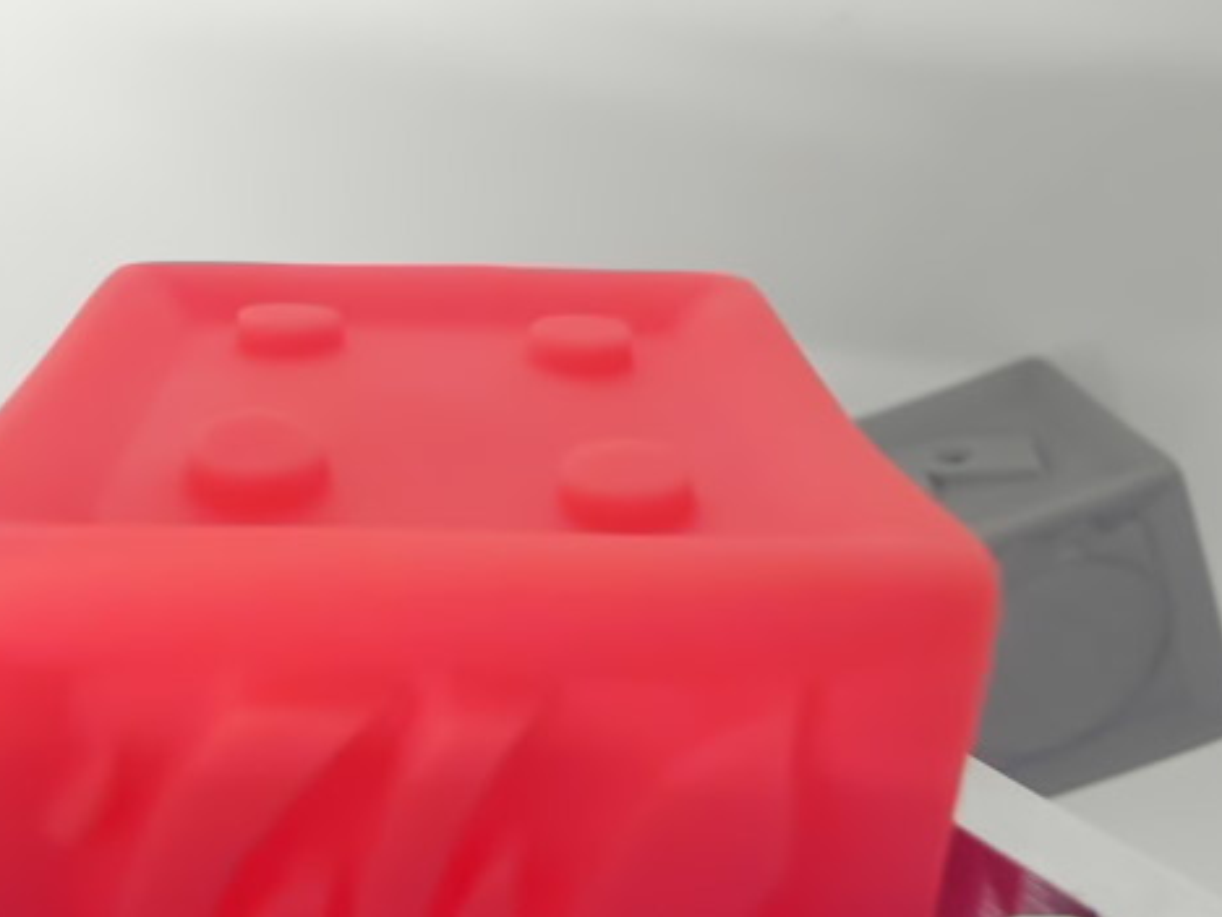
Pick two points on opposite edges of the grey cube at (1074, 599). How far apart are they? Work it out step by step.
Physical span ≈ 7.5 cm
Endpoints: (994, 371), (1132, 765)
Span in the image = √((1132 - 994)² + (765 - 371)²) = 417 px
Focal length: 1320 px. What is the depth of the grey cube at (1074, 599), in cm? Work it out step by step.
Depth = focal length · physical span / span in the image = 1320 · 7.5 / 417 = 23.7 cm
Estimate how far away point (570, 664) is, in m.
0.07
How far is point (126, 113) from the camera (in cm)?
25.2
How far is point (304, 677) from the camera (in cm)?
6.7
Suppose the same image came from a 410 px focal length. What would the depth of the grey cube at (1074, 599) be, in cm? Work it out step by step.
Depth = focal length · physical span / span in the image = 410 · 7.5 / 417 = 7.4 cm
